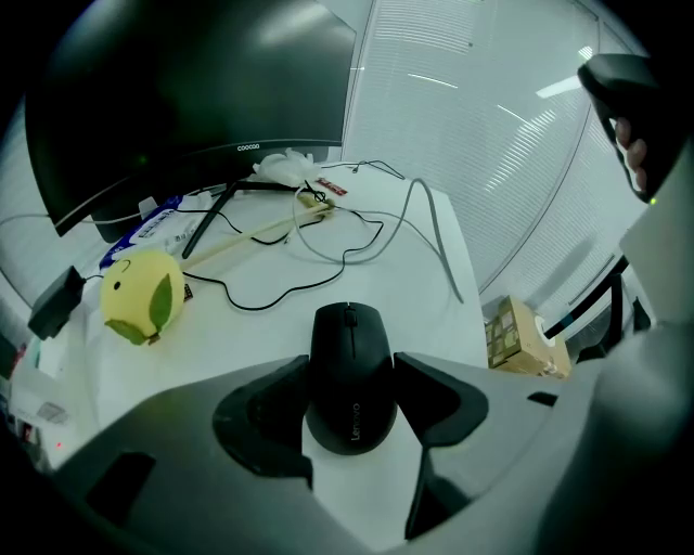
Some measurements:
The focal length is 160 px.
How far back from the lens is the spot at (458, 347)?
Approximately 15.3 cm

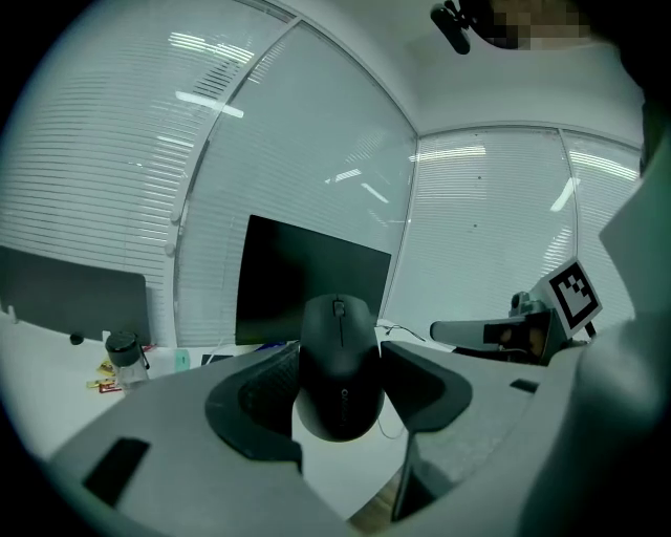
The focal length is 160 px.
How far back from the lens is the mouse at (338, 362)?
Approximately 9.3 cm

